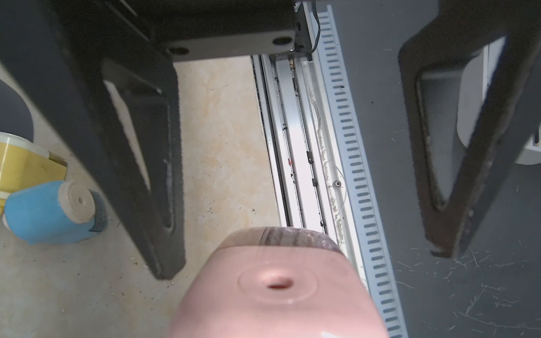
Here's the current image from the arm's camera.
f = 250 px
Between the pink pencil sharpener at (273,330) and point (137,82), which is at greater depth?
Point (137,82) lies farther out.
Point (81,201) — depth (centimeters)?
Depth: 26.4 centimeters.
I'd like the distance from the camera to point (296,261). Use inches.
2.6 inches or so.
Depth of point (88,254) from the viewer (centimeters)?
Somewhere near 31.4 centimeters.
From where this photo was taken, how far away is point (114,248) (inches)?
12.5 inches or so.
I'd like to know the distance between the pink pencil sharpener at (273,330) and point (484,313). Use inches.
Close to 16.8 inches.
